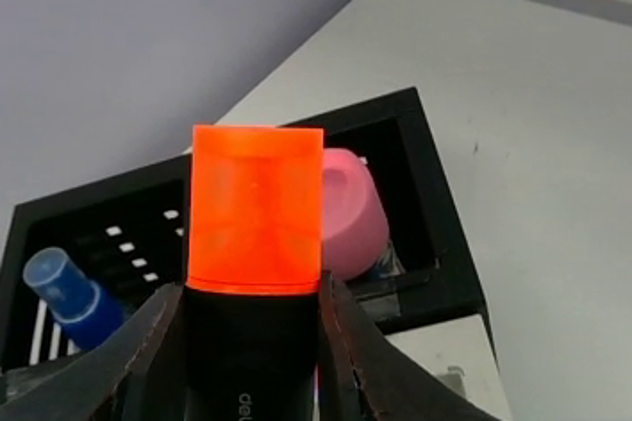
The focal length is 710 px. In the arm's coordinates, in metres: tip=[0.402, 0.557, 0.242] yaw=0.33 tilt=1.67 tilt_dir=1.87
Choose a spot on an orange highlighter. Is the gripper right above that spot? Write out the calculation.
Orange highlighter: pixel (257, 177)
Spot straight below the gripper: (253, 300)
Gap right in the image: about 0.010 m
Gap up in the image: about 0.006 m
Image right, in the arm's axes = (cos(yaw), sin(yaw)) = (cos(0.33), sin(0.33)) = (0.946, 0.324)
Image up, in the arm's axes = (-sin(yaw), cos(yaw)) = (-0.324, 0.946)
Move = gap right * image right + gap up * image up = 0.010 * (0.946, 0.324) + 0.006 * (-0.324, 0.946) = (0.008, 0.009) m
Goal = tip + move = (0.402, 0.557) + (0.008, 0.009) = (0.410, 0.566) m
Length of the move = sqrt(0.008^2 + 0.009^2) = 0.012 m
Lined up (within 0.02 m)? 0.012 < 0.02, so yes
